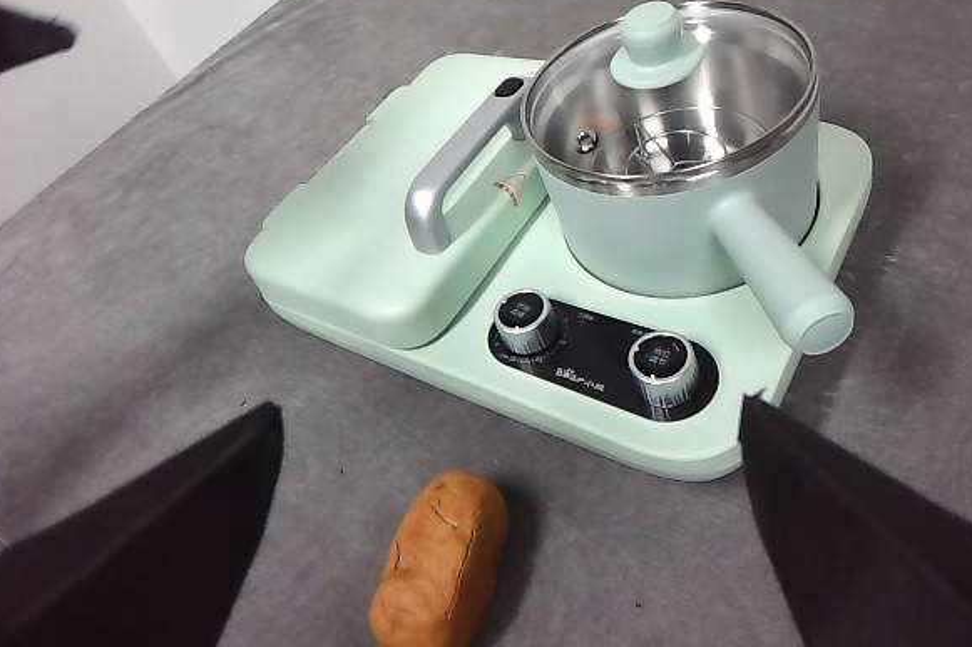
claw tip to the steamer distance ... 26 cm
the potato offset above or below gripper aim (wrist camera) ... 20 cm down
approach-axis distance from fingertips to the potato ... 18 cm
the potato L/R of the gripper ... left
